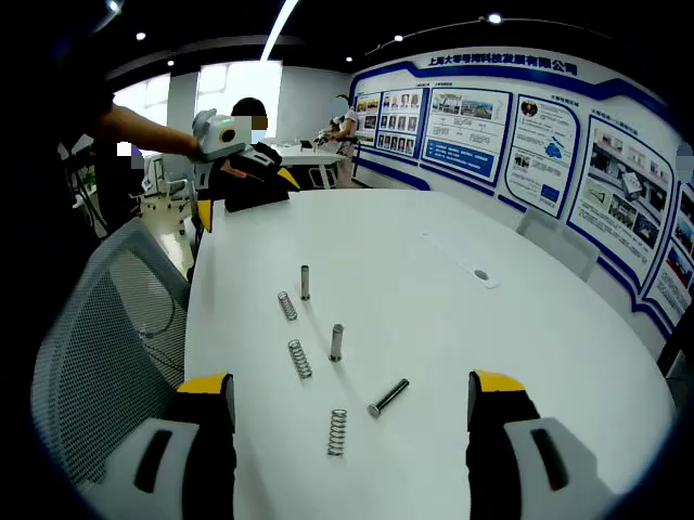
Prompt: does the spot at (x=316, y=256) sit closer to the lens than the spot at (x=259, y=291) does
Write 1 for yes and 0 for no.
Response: 0

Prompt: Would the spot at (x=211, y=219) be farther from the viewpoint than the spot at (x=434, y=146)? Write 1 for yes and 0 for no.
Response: 0

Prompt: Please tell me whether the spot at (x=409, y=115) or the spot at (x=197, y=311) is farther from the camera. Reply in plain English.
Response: Between the spot at (x=197, y=311) and the spot at (x=409, y=115), the one that lies farther from the camera is the spot at (x=409, y=115).

